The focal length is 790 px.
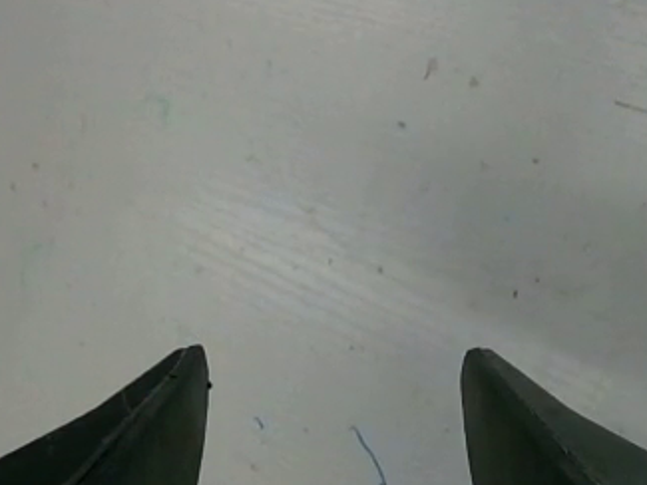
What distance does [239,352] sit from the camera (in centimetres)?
29.3

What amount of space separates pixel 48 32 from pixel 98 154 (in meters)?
0.054

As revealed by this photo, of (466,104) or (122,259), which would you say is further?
(122,259)

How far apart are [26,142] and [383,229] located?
16.0cm

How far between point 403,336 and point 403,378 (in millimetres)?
15

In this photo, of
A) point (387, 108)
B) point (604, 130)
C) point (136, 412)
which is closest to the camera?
point (136, 412)

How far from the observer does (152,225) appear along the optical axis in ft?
0.998

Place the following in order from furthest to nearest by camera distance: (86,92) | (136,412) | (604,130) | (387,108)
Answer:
(86,92) → (387,108) → (604,130) → (136,412)

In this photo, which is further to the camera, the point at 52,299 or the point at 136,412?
the point at 52,299

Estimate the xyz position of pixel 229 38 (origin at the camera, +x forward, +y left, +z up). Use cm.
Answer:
(28.3, 3.3, 7.3)

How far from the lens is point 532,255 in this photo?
9.66 inches

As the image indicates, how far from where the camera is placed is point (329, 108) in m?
0.269

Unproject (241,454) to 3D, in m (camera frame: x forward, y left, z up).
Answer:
(0.297, 0.031, -0.081)

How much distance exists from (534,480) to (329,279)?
184 millimetres

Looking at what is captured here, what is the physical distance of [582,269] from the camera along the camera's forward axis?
23.9cm

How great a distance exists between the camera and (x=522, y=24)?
24.1 cm

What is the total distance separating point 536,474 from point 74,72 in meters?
0.271

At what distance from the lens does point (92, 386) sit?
32.4 centimetres

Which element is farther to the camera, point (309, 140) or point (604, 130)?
point (309, 140)

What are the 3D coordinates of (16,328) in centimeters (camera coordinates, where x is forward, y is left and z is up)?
(33.8, 13.2, -3.7)

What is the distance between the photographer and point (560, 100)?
0.781 ft

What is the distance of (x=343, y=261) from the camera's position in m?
0.272

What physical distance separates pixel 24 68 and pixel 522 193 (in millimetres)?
208
